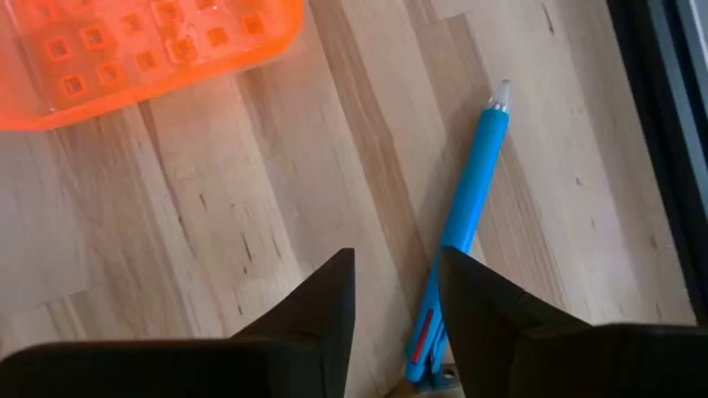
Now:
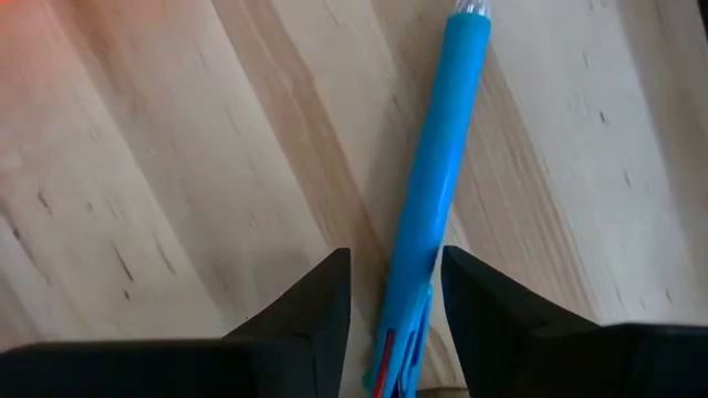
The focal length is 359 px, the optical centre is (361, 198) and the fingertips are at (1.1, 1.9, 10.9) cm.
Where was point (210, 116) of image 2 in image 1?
[323, 154]
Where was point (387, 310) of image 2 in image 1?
[425, 300]
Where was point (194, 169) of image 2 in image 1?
[306, 188]
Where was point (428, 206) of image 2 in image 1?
[460, 230]
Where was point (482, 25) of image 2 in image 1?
[504, 117]
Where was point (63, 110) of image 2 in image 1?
[228, 142]
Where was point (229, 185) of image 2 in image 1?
[328, 201]
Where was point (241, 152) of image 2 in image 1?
[339, 180]
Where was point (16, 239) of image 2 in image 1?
[179, 223]
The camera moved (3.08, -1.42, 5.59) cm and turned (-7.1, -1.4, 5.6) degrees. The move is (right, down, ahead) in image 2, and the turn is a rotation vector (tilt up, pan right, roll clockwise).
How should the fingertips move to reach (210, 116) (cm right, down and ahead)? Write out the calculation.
Match in image 1: (323, 154)
Lens distortion: small
Corrected for the turn = (323, 154) rotated by (7.1, 1.4, -5.6) degrees = (325, 112)
Disparity in x = 325 - 210 = 115 px
Pixels from centre = 325 - 361 = -36 px
Depth = (focal length · move right - pixels from centre · move ahead) / disparity = (359 · 3.08 - (-36) · 5.59) / 115 = (1105.72 - (-201.24)) / 115 = 1306.96 / 115 = 11.4 cm
Right of the camera = (x - centre x) · depth / focal length = (210 - 361) · 11.4 / 359 = -4.8 cm
Down from the camera = (y - centre y) · depth / focal length = (116 - 198) · 11.4 / 359 = -2.6 cm
Offset = (right, down, depth) - fingertips = (-4.8, -2.6, 11.4) - (1.1, 1.9, 10.9) = (-5.9, -4.5, 0.5) cm
Is that point where the fingertips would close? no
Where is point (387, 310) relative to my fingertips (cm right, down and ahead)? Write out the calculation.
Match in image 1: (425, 300)
Lens distortion: small
Corrected for the turn = (425, 300) rotated by (7.1, 1.4, -5.6) degrees = (440, 247)
Disparity in y = 247 - 310 = -63 px
Pixels from centre = 247 - 198 = 49 px
Depth = (focal length · move down - pixels from centre · move ahead) / disparity = (359 · (-1.42) - 49 · 5.59) / (-63) = (-509.78 - 273.91) / (-63) = -783.69 / (-63) = 12.4 cm
Right of the camera = (x - centre x) · depth / focal length = (387 - 361) · 12.4 / 359 = 0.9 cm
Down from the camera = (y - centre y) · depth / focal length = (310 - 198) · 12.4 / 359 = 3.9 cm
Offset = (right, down, depth) - fingertips = (0.9, 3.9, 12.4) - (1.1, 1.9, 10.9) = (-0.2, 2.0, 1.5) cm
Is that point where the fingertips would close? no
